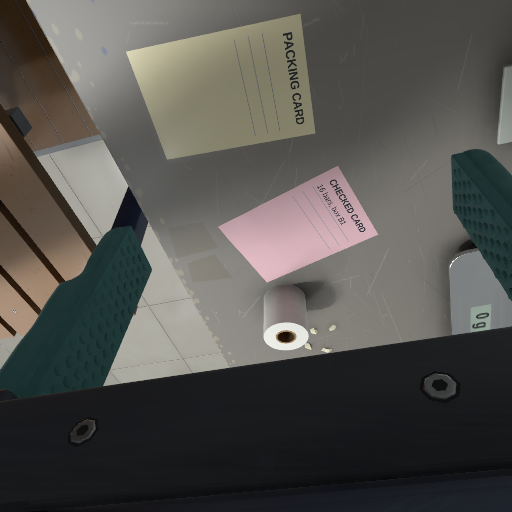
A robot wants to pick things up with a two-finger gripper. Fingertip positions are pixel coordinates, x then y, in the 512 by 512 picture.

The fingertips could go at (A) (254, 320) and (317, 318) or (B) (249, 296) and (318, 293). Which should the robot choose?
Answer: A

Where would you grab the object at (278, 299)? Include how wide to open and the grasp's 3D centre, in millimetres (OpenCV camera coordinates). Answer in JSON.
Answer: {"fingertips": [[255, 317], [316, 315]], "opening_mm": 76, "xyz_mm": [37, 76, 560]}

